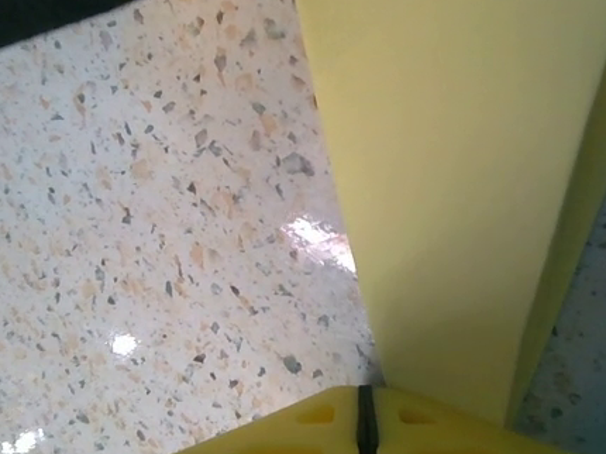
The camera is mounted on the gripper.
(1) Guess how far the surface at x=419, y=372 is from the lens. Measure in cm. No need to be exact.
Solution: 9 centimeters
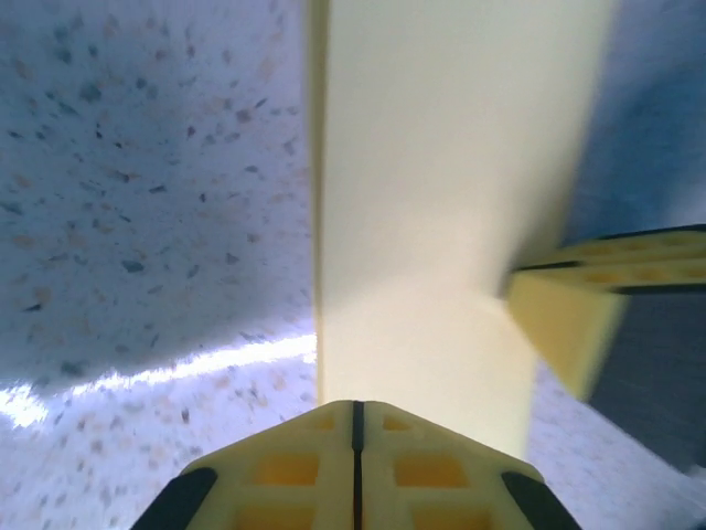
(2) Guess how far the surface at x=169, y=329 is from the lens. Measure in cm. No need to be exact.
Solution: 10 centimeters
